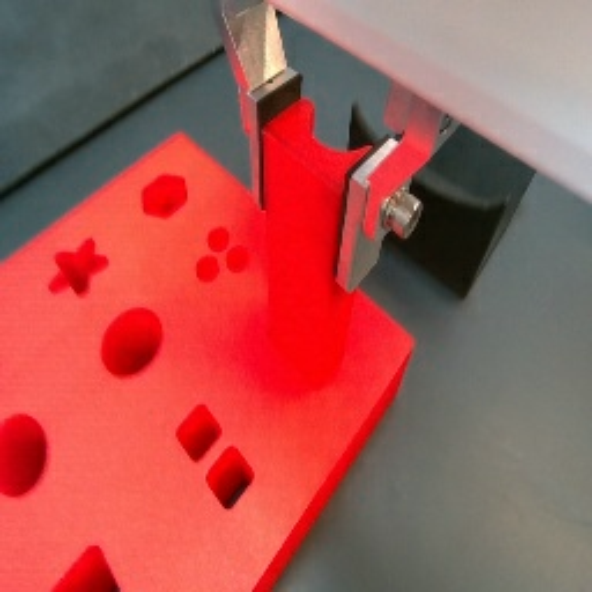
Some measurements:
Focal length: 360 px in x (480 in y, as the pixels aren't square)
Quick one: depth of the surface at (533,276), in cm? 27.8 centimetres
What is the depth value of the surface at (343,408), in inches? 7.3 inches
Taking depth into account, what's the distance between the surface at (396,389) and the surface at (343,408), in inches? 2.1 inches
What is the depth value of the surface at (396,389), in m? 0.223 metres
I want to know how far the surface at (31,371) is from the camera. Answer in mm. 202 millimetres
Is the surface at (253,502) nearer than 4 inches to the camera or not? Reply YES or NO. NO
